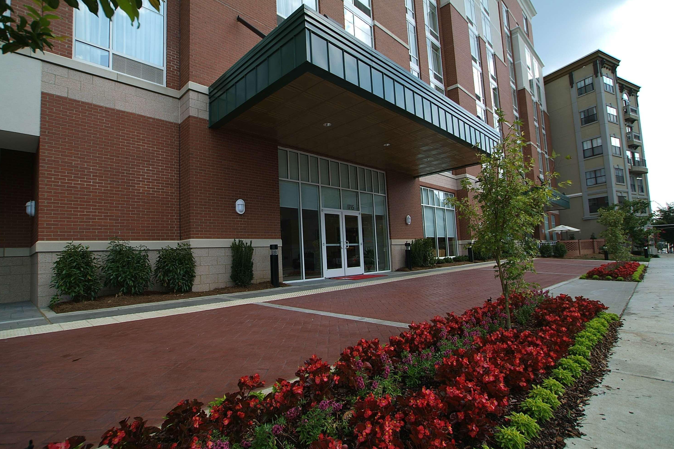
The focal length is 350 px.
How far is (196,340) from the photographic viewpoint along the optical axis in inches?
181

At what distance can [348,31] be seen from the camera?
15.4 metres

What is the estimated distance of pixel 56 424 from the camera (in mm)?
2513

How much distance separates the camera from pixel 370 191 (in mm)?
15956

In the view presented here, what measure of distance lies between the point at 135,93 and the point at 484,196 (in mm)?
9197

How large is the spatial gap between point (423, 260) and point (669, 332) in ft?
41.3

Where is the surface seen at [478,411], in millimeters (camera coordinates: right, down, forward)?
(939, 1245, 2316)

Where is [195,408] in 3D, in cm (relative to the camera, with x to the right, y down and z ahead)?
(-91, 118, 221)

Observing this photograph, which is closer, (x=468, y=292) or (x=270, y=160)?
(x=468, y=292)

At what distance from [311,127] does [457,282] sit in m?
6.65

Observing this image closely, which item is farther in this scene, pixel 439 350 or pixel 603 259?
pixel 603 259

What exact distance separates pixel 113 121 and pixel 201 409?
879cm

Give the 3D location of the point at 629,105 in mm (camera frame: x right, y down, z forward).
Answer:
(39248, -15979, 46894)

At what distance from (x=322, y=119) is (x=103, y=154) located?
5.81m

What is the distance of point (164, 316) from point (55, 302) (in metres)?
3.13

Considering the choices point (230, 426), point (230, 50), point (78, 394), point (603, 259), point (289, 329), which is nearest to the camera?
point (230, 426)

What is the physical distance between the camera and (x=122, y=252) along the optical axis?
824 cm

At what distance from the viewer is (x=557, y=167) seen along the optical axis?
42038 mm

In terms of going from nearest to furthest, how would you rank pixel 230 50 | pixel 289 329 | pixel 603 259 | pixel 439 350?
pixel 439 350
pixel 289 329
pixel 230 50
pixel 603 259

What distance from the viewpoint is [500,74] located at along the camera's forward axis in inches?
1194

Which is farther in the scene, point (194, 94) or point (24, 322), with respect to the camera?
point (194, 94)

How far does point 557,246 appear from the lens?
83.2ft

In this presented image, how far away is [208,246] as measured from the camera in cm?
957
